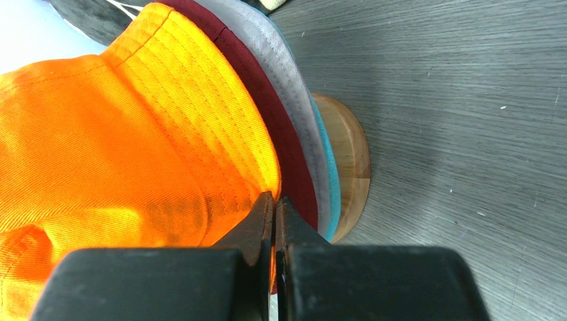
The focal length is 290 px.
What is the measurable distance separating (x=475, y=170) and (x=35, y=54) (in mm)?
813

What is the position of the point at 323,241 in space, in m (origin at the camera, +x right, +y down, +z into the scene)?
(0.013, 0.023, 0.084)

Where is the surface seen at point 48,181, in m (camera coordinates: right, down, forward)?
(-0.094, 0.007, 0.115)

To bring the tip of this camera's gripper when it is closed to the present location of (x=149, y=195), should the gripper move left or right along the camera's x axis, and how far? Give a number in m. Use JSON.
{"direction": "left", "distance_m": 0.054}

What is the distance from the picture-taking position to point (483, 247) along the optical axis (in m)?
0.173

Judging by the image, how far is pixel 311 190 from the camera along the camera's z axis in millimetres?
152

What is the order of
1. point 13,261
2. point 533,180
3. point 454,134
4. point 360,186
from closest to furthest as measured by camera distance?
point 13,261, point 533,180, point 454,134, point 360,186

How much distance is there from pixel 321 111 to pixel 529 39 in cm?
13.6

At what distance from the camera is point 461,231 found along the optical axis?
183 mm

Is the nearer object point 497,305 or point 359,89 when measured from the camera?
point 497,305

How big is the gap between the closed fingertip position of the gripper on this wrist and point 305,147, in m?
0.031

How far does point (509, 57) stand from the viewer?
16.7 centimetres

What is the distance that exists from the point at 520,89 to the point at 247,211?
0.546ft

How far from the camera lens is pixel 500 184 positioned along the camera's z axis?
0.167 metres

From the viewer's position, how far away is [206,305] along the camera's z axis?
0.030 meters

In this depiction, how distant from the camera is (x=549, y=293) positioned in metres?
0.149

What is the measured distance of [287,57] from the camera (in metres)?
0.144

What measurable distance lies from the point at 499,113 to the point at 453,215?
2.67 inches

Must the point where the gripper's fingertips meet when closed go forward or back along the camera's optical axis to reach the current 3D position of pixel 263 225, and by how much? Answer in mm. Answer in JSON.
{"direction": "back", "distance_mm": 52}

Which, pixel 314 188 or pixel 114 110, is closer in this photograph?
pixel 114 110

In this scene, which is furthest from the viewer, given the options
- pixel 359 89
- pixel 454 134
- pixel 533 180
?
pixel 359 89

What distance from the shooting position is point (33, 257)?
0.113 m

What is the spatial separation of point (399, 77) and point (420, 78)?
0.058 ft

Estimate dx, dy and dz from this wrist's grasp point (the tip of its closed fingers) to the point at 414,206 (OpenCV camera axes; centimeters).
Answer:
(10.1, 1.3, 5.9)

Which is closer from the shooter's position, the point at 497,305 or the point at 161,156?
the point at 161,156

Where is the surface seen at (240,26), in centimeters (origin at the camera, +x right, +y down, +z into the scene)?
(-2.0, -6.9, 14.4)

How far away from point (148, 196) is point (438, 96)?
0.192m
